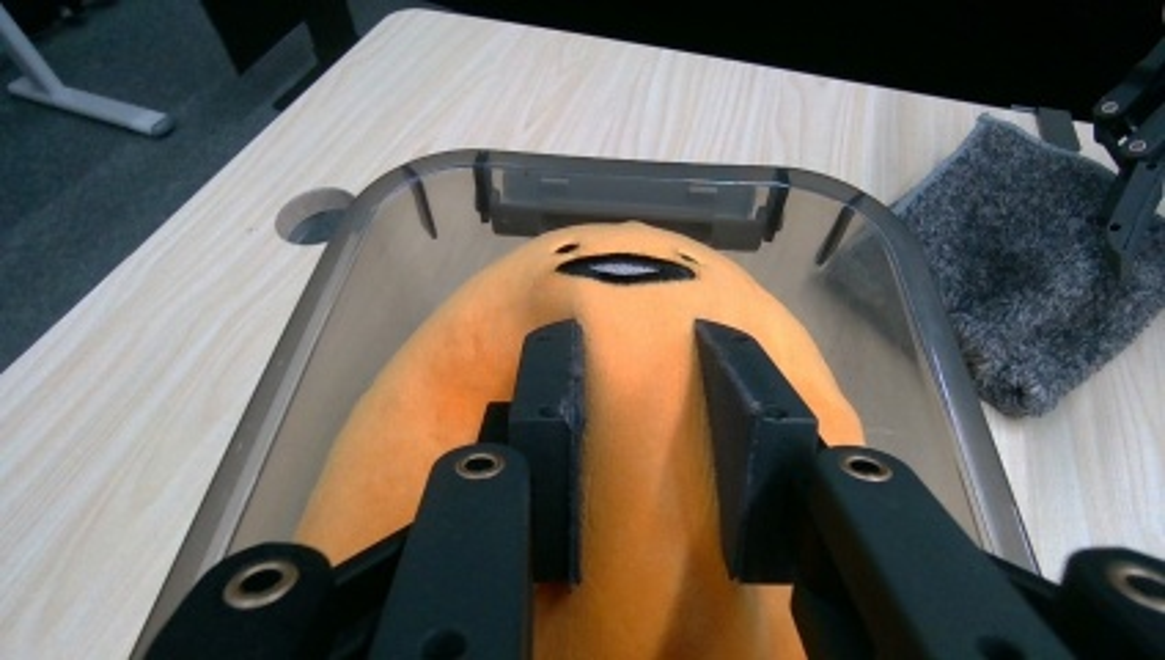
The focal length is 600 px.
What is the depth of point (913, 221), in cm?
32.6
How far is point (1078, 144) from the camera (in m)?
0.390
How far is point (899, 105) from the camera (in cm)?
42.3
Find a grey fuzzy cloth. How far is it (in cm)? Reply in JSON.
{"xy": [1001, 213], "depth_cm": 32.5}
